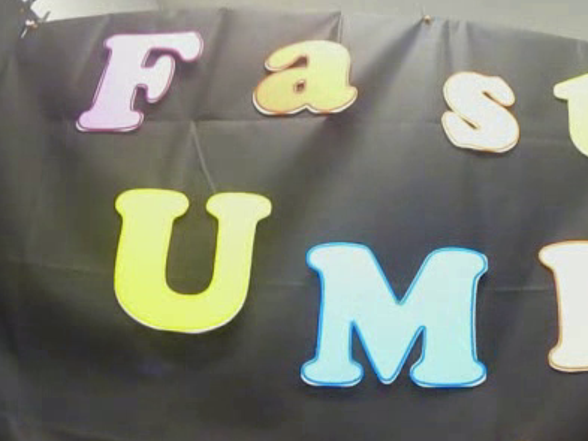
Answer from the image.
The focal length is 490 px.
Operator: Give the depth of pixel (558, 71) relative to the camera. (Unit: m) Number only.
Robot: 0.980
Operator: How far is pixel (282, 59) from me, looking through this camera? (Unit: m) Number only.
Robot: 1.115
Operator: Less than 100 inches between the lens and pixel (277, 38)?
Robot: yes
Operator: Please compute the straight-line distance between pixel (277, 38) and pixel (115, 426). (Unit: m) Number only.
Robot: 1.061
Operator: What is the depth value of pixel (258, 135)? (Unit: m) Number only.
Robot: 1.026
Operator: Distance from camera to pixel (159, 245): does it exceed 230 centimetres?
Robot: no
